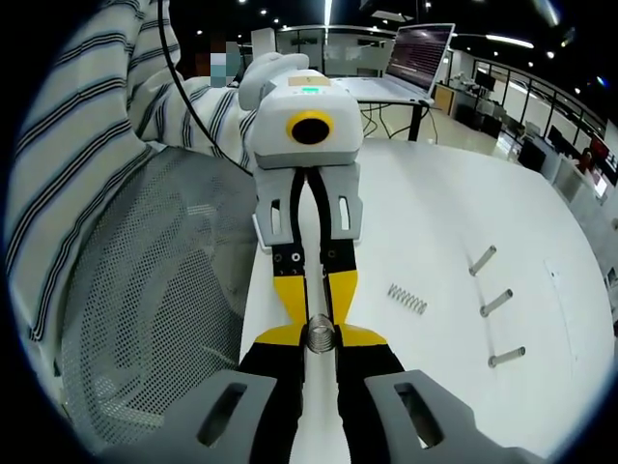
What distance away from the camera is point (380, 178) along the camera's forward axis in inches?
15.28

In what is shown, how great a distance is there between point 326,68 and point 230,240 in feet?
19.300

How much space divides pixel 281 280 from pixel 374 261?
0.538ft

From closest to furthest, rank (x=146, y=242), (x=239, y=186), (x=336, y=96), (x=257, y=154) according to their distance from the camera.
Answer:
(x=336, y=96), (x=257, y=154), (x=146, y=242), (x=239, y=186)

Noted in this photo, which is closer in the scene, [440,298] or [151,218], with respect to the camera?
[151,218]

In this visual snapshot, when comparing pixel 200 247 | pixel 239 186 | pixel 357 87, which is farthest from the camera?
pixel 357 87

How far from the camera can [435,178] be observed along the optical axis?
0.393 metres

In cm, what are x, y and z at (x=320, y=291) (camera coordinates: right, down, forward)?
(0.3, 6.7, 23.9)

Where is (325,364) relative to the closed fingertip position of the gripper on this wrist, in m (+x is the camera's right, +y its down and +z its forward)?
(0.005, 0.072, 0.057)

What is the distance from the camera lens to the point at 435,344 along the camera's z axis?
0.183 metres

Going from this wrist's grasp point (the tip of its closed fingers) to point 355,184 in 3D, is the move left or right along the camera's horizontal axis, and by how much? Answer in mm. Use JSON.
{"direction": "right", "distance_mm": 26}

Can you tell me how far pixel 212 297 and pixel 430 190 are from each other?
420 millimetres

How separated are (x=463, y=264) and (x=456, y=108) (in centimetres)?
476.9

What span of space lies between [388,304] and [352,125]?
0.197 metres

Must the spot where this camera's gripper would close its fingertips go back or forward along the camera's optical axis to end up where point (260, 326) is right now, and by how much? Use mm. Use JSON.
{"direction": "forward", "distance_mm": 86}

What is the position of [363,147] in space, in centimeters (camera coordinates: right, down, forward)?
(11.9, -22.7, 48.2)

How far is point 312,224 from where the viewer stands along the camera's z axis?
31.0cm

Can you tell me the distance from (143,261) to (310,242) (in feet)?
0.715

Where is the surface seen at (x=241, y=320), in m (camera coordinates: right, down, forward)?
(-0.107, 0.120, 0.258)

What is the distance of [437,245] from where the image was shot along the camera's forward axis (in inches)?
10.81

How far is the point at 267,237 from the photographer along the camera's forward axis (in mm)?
140

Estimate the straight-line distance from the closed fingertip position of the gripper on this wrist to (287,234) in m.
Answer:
0.069

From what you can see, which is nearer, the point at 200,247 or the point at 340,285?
the point at 340,285

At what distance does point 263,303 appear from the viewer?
0.757 feet

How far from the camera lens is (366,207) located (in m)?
0.332

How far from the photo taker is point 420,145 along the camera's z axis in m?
0.507

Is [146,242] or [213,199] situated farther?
[213,199]
